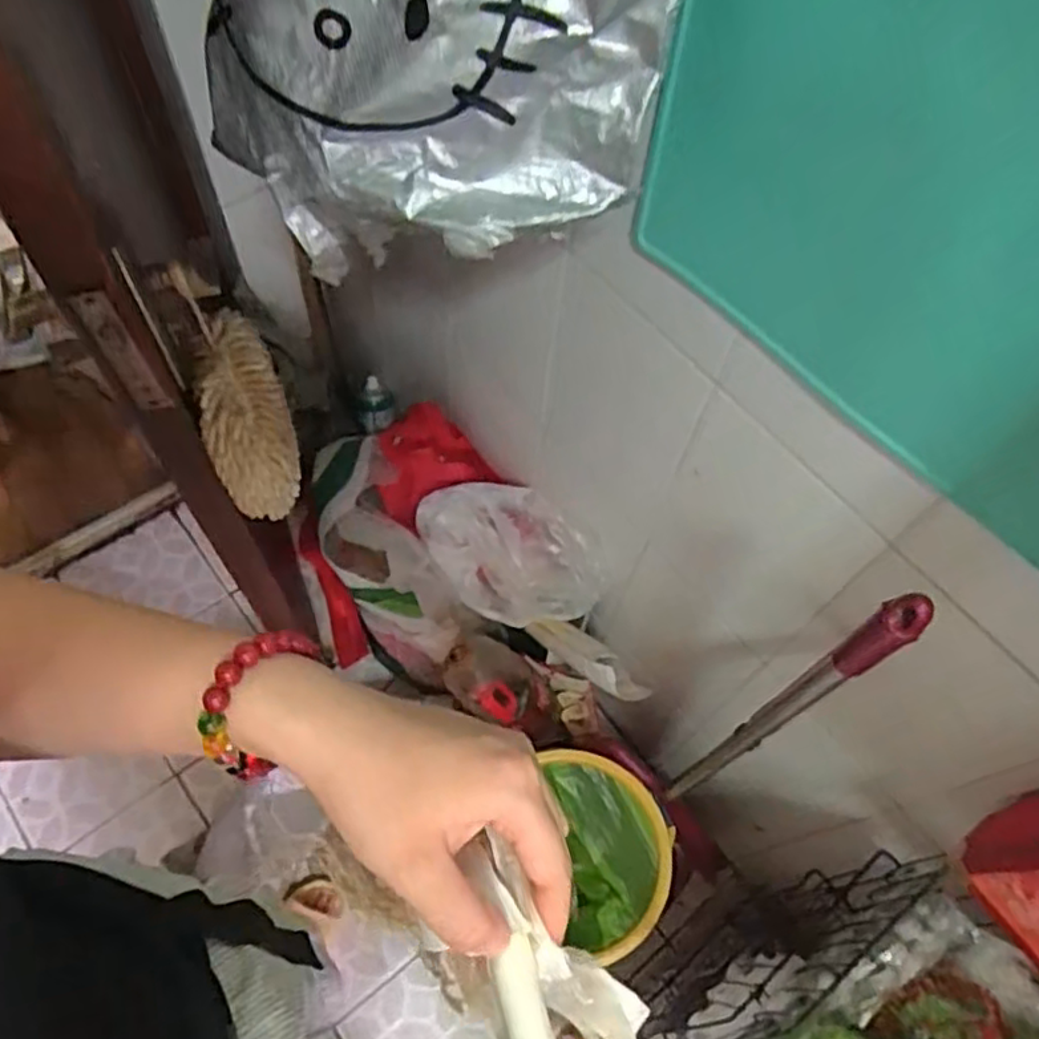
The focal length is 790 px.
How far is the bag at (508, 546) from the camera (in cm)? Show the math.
Opposite edges: (430, 554), (596, 555)
Physical span: about 23.4 cm
Span in the image = sqrt((596 - 430)^2 + (555 - 554)^2) = 166 px
Depth = focal length * physical span / span in the image = 790 * 23.4 / 166 = 111.4 cm
